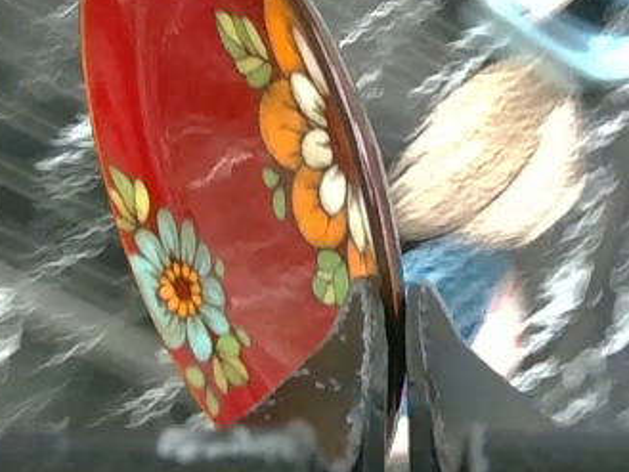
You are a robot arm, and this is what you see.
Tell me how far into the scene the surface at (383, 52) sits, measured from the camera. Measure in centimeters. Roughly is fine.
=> Somewhere near 52 centimeters.
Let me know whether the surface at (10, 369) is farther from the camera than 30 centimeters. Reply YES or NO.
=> YES
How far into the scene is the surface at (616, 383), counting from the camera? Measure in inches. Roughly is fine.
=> 20 inches, roughly.
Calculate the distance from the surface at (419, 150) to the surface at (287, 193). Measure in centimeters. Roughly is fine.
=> Just about 29 centimeters.
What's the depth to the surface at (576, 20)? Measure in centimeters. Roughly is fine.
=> It's roughly 56 centimeters from the lens.
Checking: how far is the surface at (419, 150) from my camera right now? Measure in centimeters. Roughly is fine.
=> The surface at (419, 150) sits about 45 centimeters away.
